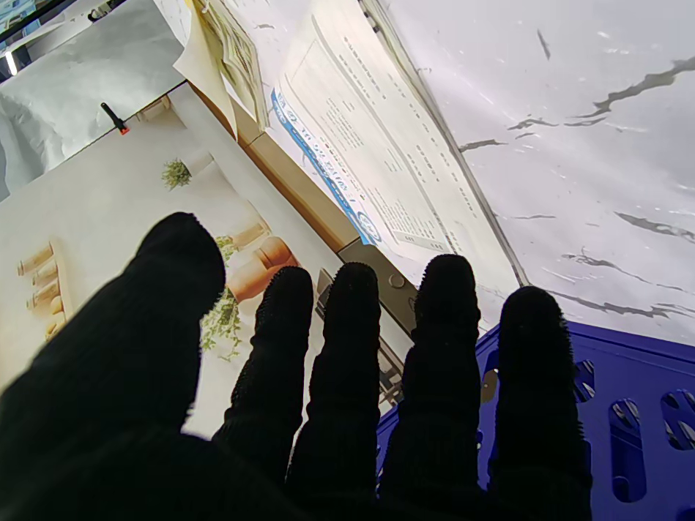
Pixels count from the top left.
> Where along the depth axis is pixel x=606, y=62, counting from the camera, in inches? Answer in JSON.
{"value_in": 4.5}
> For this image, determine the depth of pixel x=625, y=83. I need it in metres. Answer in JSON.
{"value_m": 0.114}
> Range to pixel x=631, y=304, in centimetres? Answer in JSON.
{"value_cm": 16.8}
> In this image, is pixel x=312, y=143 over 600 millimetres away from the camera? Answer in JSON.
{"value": false}
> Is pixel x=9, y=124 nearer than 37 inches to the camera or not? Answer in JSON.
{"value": false}
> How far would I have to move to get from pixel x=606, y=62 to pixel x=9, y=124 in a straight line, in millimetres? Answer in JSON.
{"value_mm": 3099}
